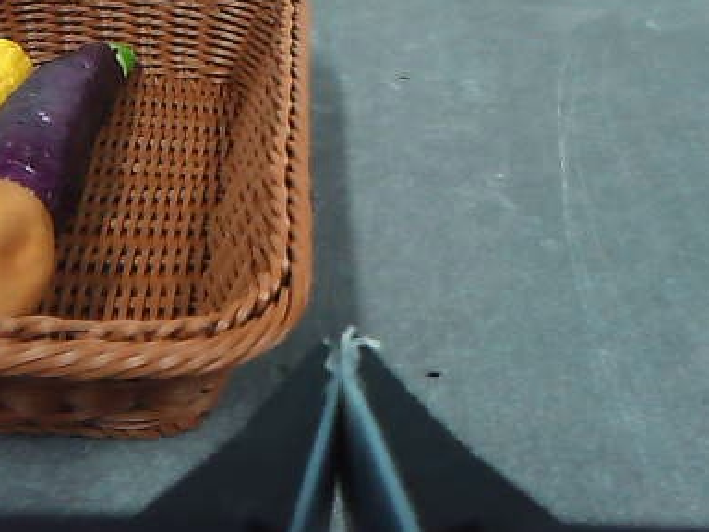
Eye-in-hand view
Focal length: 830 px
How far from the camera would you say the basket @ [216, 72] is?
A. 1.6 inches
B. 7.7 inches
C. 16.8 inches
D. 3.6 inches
C
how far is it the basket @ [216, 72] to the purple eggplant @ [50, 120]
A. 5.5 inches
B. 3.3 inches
A
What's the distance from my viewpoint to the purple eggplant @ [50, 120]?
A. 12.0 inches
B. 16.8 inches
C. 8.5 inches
A
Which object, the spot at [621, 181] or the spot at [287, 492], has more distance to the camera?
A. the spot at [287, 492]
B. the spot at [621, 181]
B
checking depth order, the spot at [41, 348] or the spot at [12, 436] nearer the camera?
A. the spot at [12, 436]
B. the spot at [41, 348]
B
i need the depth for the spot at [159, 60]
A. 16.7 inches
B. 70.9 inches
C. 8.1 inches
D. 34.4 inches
A
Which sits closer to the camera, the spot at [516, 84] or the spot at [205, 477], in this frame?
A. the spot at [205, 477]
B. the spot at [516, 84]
A
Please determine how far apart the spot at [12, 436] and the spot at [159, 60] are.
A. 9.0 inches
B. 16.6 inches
A
